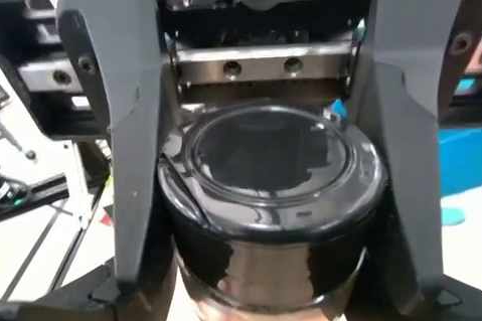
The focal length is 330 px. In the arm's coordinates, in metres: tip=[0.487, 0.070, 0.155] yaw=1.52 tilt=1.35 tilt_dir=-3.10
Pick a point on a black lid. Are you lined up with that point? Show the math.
Black lid: at (267, 171)
Spot straight below the gripper: (255, 238)
Error right in the image ≈ 0.015 m
Error up in the image ≈ -0.027 m (measured in the arm's xy plane; from this camera angle, the point appears above the landing spot)
Image right, in the arm's axes = (cos(yaw), sin(yaw)) = (cos(1.52), sin(1.52)) = (0.051, 0.999)
Image up, in the arm's axes = (-sin(yaw), cos(yaw)) = (-0.999, 0.051)
Move = error right * image right + error up * image up = 0.015 * (0.051, 0.999) + (-0.027) * (-0.999, 0.051) = (0.028, 0.014) m
Goal = tip + move = (0.487, 0.070) + (0.028, 0.014) = (0.515, 0.084) m
Length of the move = sqrt(0.028^2 + 0.014^2) = 0.031 m
Lined up (within 0.02 m)? 0.031 >= 0.02, so no
